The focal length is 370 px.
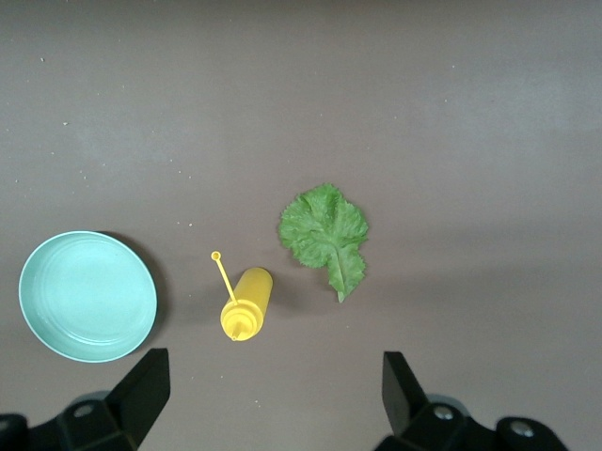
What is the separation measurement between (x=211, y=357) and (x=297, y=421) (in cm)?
17.3

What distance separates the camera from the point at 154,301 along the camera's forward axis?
52.5 cm

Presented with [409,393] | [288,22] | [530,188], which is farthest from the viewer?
[530,188]

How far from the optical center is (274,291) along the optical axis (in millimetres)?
547

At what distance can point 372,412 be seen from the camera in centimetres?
57.5

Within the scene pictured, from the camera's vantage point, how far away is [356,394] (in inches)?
22.46

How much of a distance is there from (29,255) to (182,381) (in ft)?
0.982

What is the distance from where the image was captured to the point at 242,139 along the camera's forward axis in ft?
1.681

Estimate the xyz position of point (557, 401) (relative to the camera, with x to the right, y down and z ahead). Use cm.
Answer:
(40.1, 27.6, 57.0)

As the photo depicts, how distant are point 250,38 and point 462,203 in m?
0.376

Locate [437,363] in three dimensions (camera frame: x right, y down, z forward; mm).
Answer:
(208, 211, 562)

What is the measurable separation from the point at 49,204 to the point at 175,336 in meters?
0.269

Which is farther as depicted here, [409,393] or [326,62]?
[326,62]

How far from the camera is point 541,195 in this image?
1.713ft

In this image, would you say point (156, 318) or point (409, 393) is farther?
point (156, 318)

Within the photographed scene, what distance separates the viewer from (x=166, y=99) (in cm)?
50.4

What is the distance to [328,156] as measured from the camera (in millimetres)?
516

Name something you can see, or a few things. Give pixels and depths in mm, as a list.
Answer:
- lettuce (324,225): 521 mm
